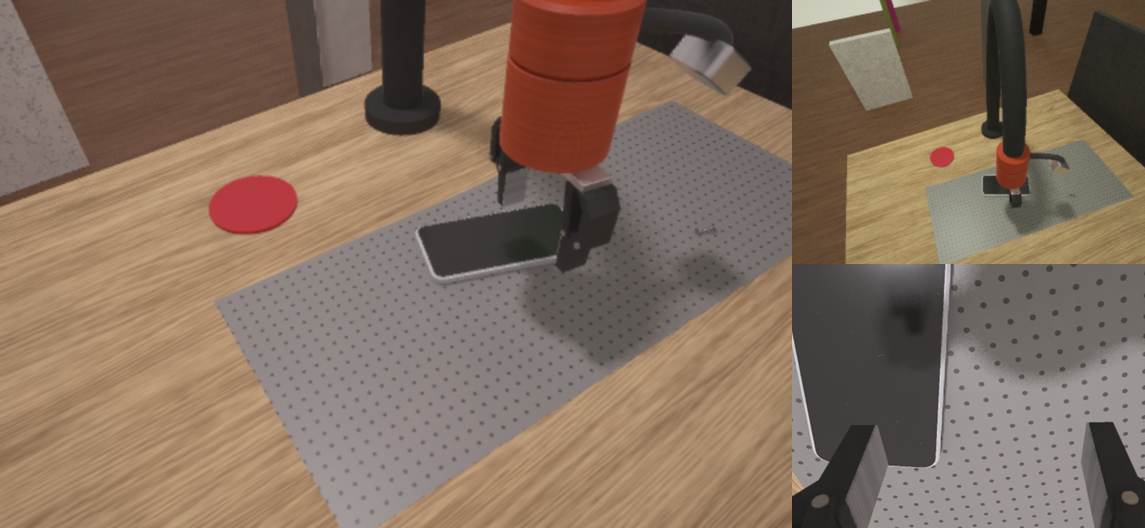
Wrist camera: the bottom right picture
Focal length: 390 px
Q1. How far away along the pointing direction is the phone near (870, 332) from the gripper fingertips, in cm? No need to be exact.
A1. 5 cm.

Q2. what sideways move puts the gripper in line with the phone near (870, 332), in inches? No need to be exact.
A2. Left by 2 in.

